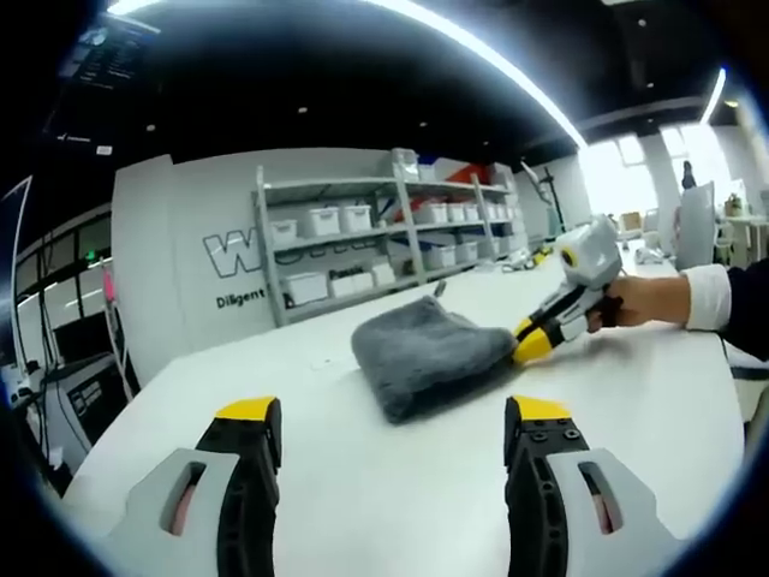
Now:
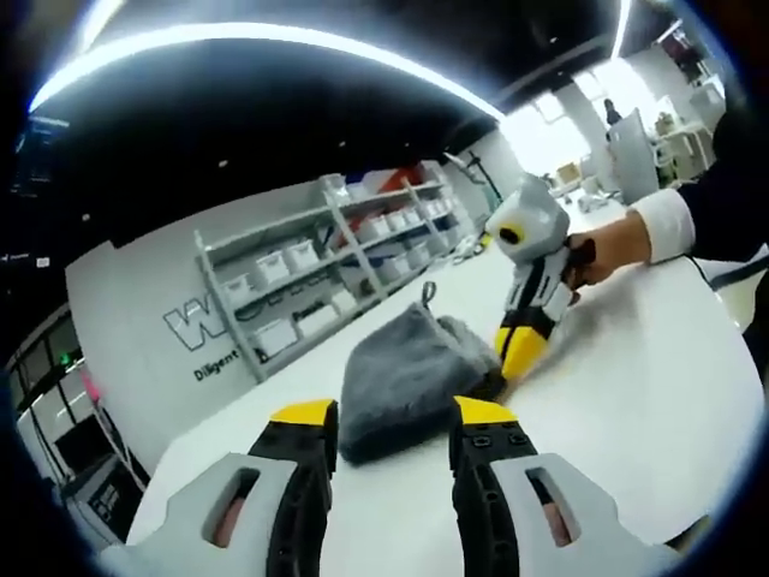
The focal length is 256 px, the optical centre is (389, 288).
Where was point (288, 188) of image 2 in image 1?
[360, 151]
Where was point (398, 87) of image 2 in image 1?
[491, 85]
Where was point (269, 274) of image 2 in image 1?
[320, 227]
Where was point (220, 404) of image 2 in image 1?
[233, 335]
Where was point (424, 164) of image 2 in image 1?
[497, 166]
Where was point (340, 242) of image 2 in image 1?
[397, 216]
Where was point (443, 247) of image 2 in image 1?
[493, 252]
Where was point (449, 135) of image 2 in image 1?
[528, 146]
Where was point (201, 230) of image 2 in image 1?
[265, 167]
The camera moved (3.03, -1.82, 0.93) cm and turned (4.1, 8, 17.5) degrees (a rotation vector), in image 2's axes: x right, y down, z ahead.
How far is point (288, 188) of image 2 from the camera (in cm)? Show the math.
In image 1: (360, 151)
Lens distortion: too large to triangulate
Estimated depth ≈ 323.2 cm
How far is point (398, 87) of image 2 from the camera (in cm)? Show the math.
In image 1: (491, 85)
Lens distortion: too large to triangulate
Estimated depth ≈ 250.0 cm
